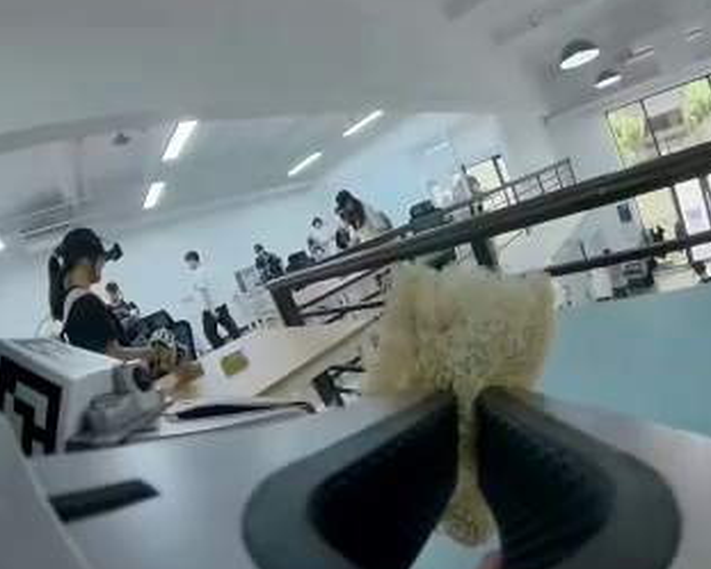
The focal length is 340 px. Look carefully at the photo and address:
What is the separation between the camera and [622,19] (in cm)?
340.2

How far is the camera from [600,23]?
12.032ft

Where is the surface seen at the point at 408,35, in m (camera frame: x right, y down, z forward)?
(0.444, -2.838, 3.293)

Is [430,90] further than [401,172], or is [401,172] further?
[401,172]

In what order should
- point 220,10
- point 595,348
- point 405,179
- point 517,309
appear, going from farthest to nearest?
point 405,179 → point 220,10 → point 595,348 → point 517,309

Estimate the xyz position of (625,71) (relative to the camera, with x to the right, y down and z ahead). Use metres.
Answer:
(4.814, -3.886, 4.186)

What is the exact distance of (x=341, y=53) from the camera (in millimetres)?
2711

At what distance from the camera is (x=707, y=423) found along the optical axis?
0.257 m

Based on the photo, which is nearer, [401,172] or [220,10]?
[220,10]

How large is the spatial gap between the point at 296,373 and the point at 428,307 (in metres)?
1.205

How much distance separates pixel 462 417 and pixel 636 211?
26.133 feet

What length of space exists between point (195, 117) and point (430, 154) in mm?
4470

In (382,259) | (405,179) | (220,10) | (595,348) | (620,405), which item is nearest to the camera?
(620,405)

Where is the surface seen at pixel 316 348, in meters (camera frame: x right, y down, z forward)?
(-0.151, 0.244, 1.378)

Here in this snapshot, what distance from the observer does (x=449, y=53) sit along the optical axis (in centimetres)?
380.6

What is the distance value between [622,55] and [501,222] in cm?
642.9

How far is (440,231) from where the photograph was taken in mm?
1145

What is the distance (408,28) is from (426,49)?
0.352 meters

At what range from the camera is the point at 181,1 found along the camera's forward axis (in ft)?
5.926

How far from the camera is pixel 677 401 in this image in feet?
1.030

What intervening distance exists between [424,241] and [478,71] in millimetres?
4495

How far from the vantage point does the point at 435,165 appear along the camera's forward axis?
562.3cm

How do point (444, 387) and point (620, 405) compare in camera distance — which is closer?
point (444, 387)
